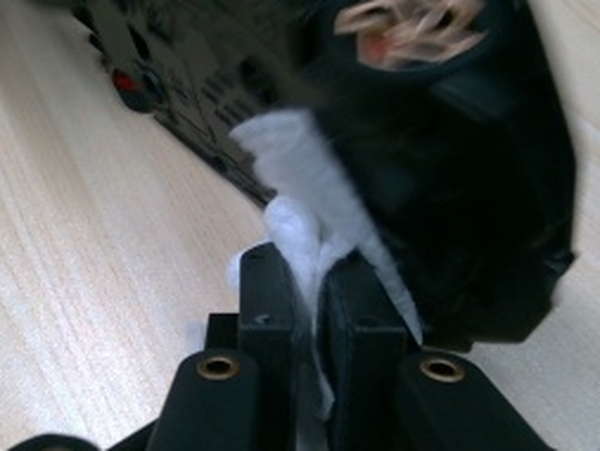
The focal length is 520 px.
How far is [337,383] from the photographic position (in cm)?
7.8

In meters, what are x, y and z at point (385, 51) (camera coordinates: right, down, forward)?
(0.010, -0.021, 0.066)

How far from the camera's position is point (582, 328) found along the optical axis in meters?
0.11

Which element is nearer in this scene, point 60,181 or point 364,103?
point 364,103

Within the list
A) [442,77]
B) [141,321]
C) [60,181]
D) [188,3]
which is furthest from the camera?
[60,181]

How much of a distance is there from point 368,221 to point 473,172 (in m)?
0.02

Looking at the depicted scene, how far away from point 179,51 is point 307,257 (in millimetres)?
46

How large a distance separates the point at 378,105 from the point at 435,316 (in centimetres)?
3.3

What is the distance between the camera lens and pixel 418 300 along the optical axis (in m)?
0.08

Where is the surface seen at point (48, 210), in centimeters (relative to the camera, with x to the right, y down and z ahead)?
(-6.9, -0.4, 13.5)

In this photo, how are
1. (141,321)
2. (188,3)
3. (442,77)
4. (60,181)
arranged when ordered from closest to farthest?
1. (442,77)
2. (188,3)
3. (141,321)
4. (60,181)

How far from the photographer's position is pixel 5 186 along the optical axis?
0.14 metres

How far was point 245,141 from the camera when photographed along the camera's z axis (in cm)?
9.2

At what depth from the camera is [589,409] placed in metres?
0.10

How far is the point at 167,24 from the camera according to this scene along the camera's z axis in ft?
0.31

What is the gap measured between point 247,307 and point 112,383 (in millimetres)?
52

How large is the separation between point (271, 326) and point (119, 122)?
0.11 m

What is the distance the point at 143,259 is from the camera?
0.413 ft

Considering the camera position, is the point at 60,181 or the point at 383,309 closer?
the point at 383,309

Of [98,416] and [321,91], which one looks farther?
[98,416]

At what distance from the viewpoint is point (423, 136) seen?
0.216 feet

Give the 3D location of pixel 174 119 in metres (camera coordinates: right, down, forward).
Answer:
(-0.035, -0.029, 0.141)
